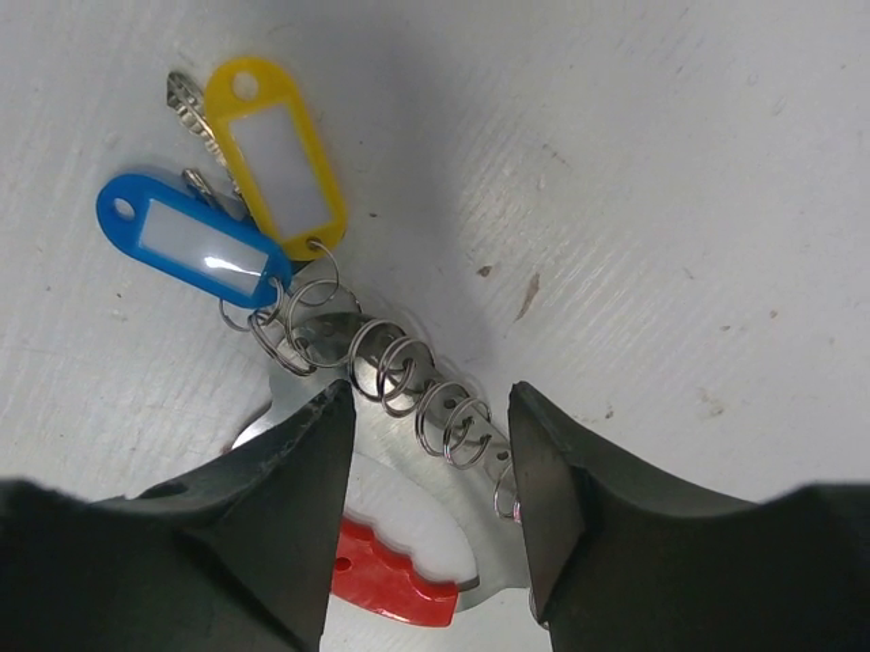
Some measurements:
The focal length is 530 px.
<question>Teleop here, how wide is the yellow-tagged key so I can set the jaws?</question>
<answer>23 millimeters</answer>
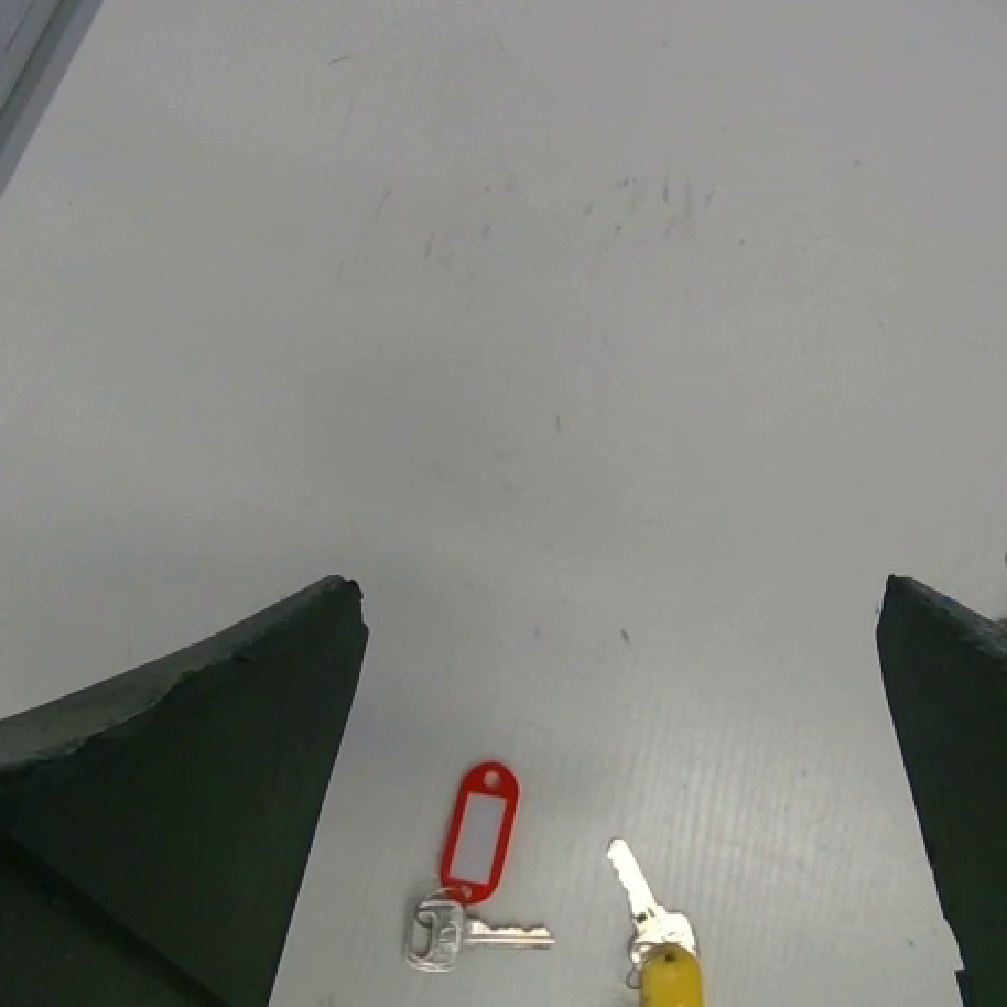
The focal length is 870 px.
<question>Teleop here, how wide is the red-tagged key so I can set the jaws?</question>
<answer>23 millimeters</answer>
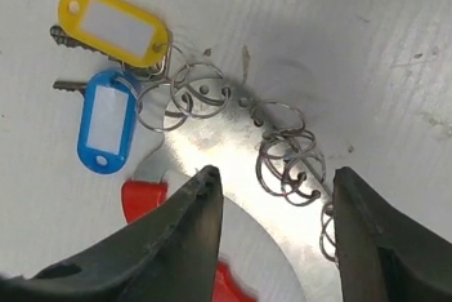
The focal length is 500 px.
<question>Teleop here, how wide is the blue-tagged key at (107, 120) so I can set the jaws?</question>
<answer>24 millimeters</answer>
